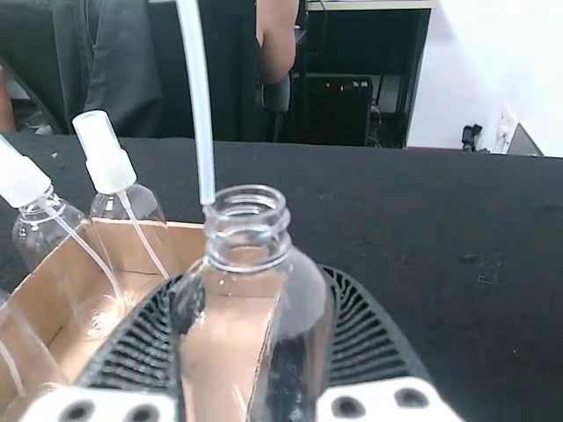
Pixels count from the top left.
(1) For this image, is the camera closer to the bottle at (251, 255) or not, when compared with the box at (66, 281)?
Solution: yes
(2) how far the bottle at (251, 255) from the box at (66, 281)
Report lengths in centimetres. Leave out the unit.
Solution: 19.4
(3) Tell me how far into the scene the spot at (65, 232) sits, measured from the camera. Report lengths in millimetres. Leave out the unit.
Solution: 225
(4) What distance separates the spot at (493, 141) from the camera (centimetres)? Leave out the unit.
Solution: 158.8
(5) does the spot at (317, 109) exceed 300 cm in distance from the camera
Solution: no
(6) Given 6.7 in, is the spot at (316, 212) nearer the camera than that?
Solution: no
